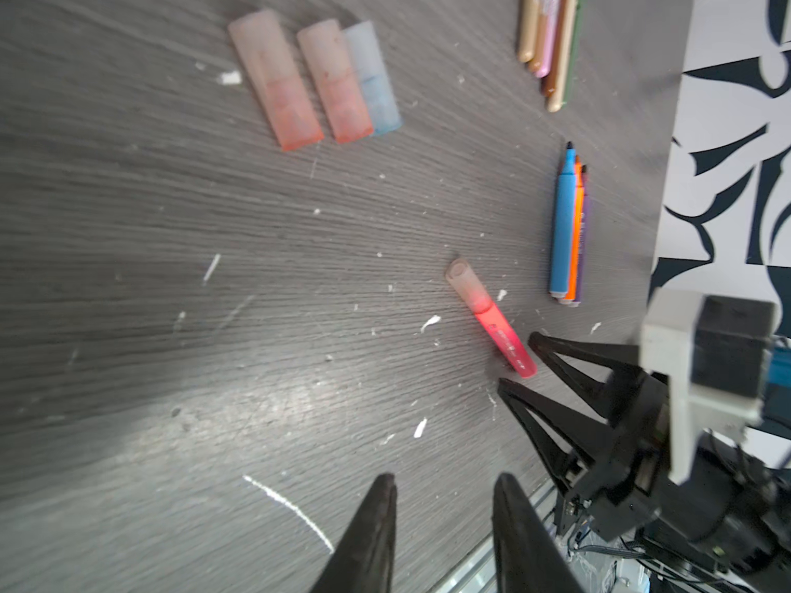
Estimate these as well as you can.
1. Along the gripper's pointing direction, would the translucent pink pen cap seen at (255,31) lie beyond a 6 cm advance?
yes
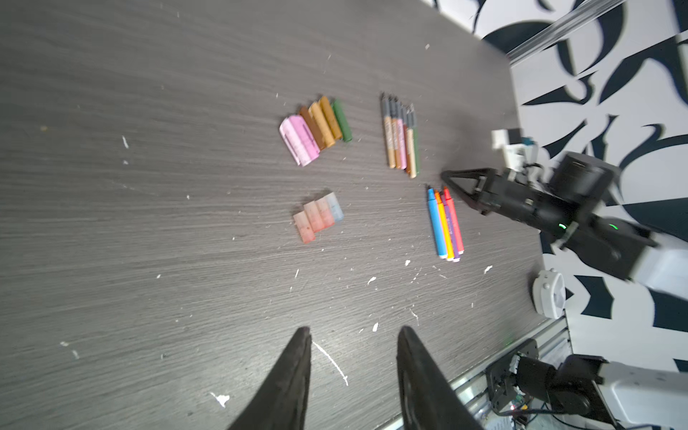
2. Along the gripper's pointing direction, would the blue pen seen at (438,230) lie beyond a 10 cm advance?
yes
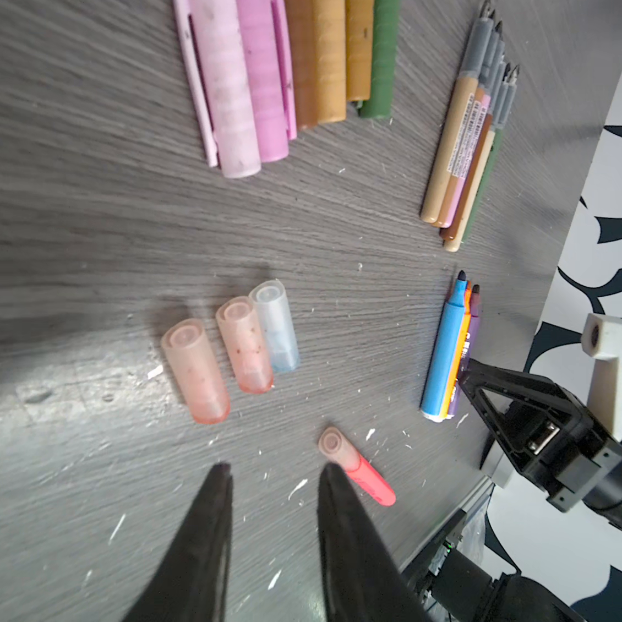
3. Along the gripper's pointing direction, would the pink translucent cap seen at (334,446) lie beyond a 20 cm advance?
no
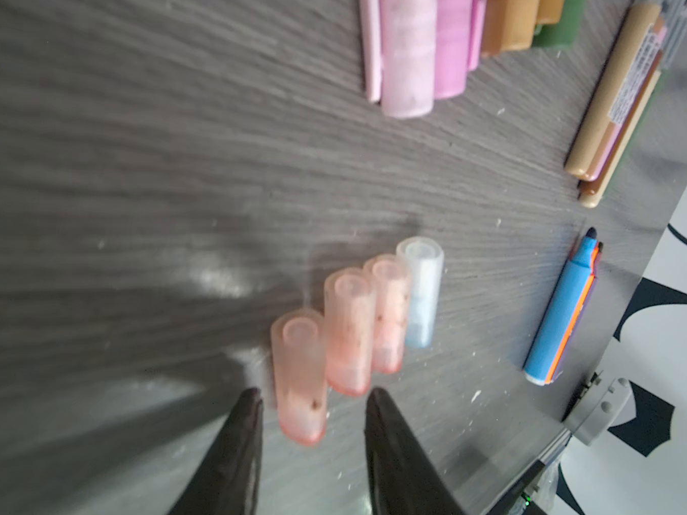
4. Along the gripper's pointing direction, would the blue pen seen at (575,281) lie beyond a 9 cm advance?
yes
